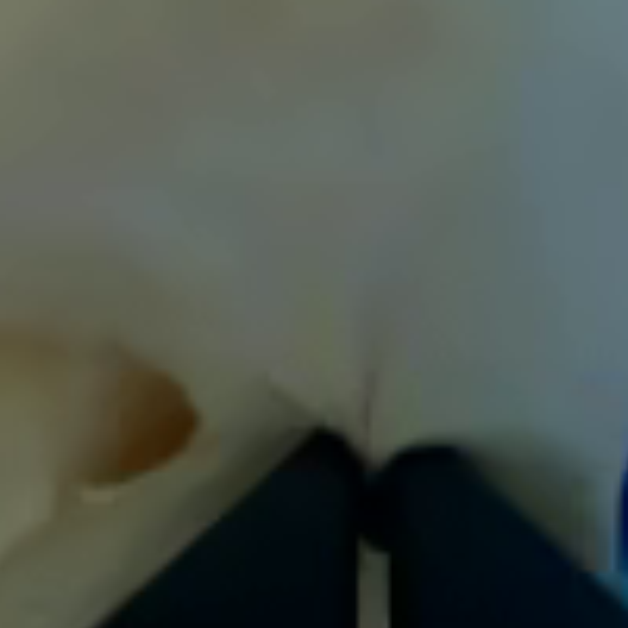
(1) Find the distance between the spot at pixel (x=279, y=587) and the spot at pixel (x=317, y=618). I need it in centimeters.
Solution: 0.5
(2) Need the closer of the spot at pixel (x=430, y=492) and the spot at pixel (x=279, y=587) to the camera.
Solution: spot at pixel (x=279, y=587)
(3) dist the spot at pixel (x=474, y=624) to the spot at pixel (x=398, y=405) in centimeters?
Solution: 4.5
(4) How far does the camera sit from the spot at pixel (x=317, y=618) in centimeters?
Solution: 11.7
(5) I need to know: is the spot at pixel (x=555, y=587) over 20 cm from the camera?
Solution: no
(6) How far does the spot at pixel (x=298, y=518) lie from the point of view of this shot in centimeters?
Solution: 13.4
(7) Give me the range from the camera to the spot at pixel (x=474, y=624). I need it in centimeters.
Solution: 11.4
